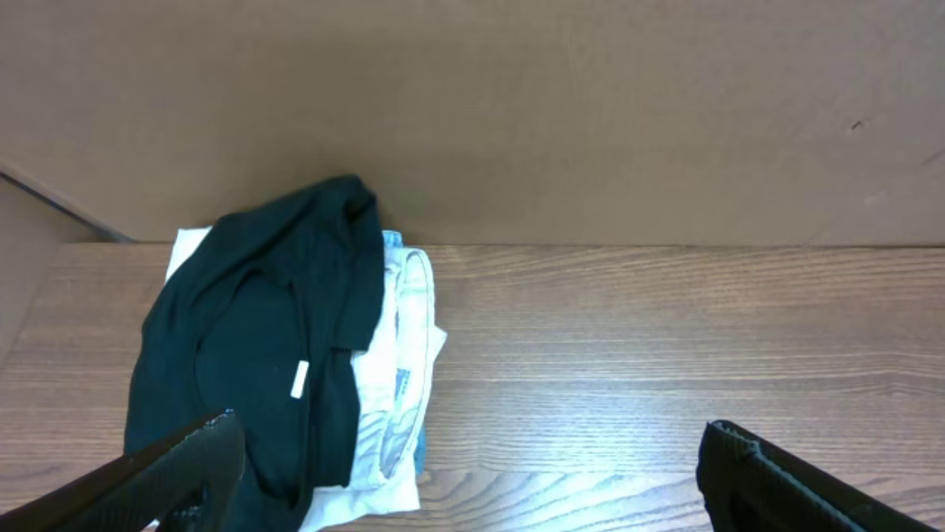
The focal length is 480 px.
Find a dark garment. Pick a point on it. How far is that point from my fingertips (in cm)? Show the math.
Where the fingertips would meet: pixel (469, 437), depth ≈ 9.5 cm
Dark garment: pixel (267, 303), depth ≈ 39.3 cm
Forward = object depth − fingertip depth = 39.3 − 9.5 = 29.8 cm
Right of the fingertips ≈ -16.9 cm
Down from the fingertips ≈ -0.4 cm
Distance = √(forward² + right² + down²) = √(29.8² + (-16.9)² + (-0.4)²) = 34.3 cm
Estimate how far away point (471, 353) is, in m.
0.524
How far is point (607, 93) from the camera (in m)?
0.341
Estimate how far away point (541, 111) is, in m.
0.359
